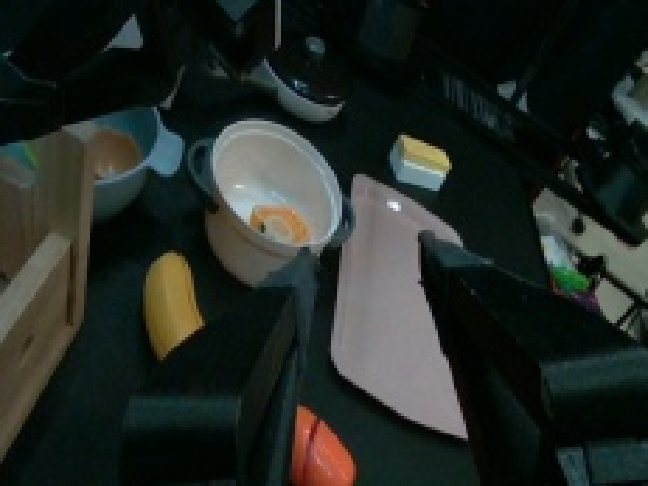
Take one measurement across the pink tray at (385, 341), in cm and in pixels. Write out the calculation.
Actual size ≈ 20.6 cm
Opposite edges: (392, 188), (398, 413)
Apparent size = √((398 − 392)² + (413 − 188)²) = 225 px
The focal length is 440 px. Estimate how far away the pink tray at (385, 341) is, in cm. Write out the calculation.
Depth = focal length × actual size ÷ apparent size = 440 × 20.6 ÷ 225 = 40.3 cm
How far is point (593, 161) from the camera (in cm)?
85.6
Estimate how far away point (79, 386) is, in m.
0.26
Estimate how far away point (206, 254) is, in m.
0.35
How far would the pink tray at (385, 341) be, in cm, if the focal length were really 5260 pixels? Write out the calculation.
Depth = focal length × actual size ÷ apparent size = 5260 × 20.6 ÷ 225 = 481.6 cm
